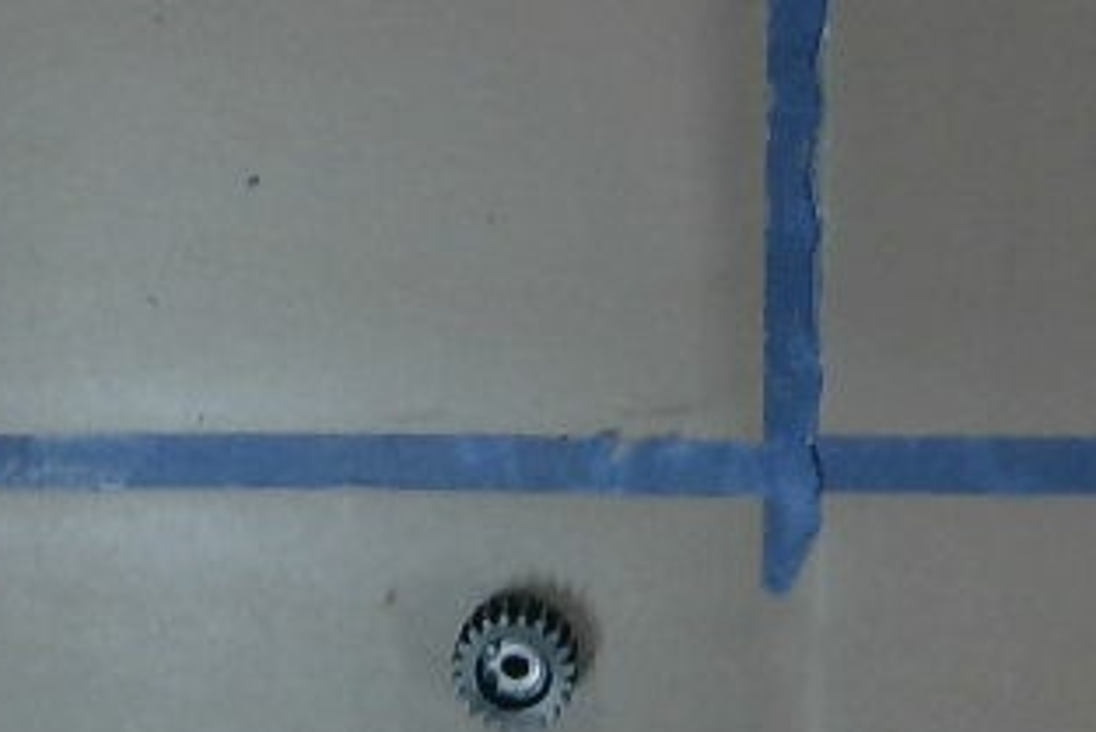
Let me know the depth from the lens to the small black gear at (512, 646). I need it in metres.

0.282m

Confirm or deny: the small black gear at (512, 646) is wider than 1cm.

yes

